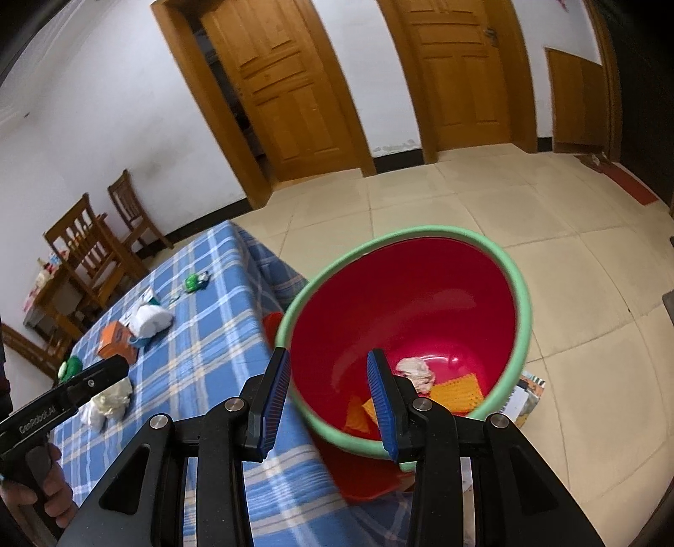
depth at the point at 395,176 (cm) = 158.2
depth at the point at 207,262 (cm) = 37.3
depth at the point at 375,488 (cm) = 20.6
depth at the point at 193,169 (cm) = 168.6
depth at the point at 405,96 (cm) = 125.9
